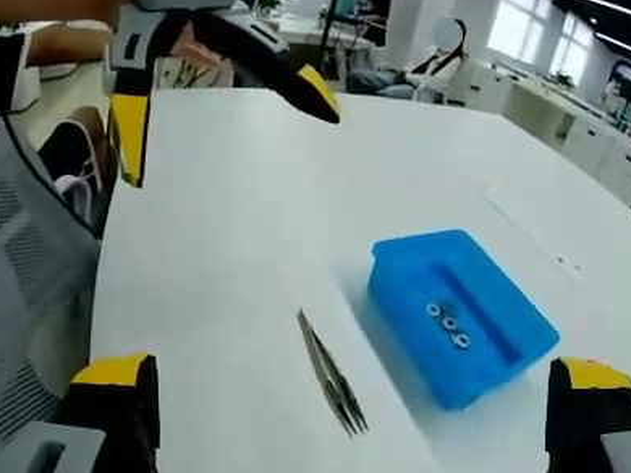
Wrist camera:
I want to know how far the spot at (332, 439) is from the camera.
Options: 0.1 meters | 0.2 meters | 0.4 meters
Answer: 0.2 meters
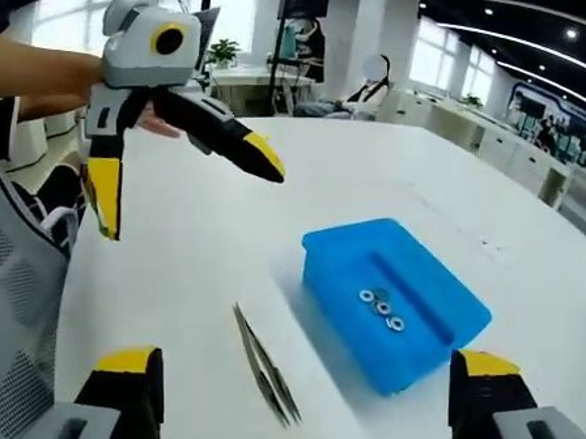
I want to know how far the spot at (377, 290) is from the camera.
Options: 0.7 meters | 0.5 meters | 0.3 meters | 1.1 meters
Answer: 0.3 meters
